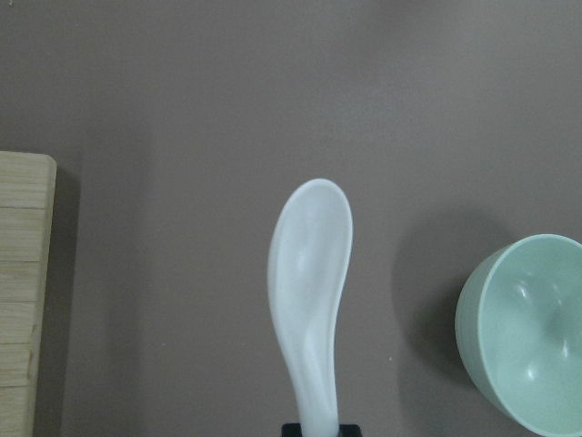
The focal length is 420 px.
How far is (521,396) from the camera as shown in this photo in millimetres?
313

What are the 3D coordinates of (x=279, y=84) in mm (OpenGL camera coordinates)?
(-9, 103, -320)

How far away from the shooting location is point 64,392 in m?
0.24

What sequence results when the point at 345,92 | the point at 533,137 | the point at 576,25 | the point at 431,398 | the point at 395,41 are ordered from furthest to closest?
the point at 576,25
the point at 533,137
the point at 395,41
the point at 345,92
the point at 431,398

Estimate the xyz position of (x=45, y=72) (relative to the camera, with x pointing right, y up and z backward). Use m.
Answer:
(-0.159, 0.096, -0.273)

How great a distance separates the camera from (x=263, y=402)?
275 mm

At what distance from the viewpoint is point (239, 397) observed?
0.893 feet

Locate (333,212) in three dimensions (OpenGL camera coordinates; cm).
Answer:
(2.8, 0.6, -28.4)

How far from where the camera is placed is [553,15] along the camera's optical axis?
0.42 meters

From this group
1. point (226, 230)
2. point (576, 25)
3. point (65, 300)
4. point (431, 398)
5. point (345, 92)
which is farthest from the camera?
point (576, 25)

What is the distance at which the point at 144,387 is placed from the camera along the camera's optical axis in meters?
0.26

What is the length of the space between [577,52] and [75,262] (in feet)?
1.61

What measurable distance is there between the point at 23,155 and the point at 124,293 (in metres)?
0.10

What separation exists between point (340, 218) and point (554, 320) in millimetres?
198

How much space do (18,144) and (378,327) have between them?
26.8 centimetres

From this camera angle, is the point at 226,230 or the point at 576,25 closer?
the point at 226,230

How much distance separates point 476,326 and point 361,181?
0.423ft

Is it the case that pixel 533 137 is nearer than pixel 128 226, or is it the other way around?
pixel 128 226

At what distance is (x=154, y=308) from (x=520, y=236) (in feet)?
0.98

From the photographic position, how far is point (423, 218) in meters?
0.33

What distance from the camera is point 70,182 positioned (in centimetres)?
26.6

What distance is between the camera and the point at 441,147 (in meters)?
0.35

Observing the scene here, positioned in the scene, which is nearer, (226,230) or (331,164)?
(226,230)
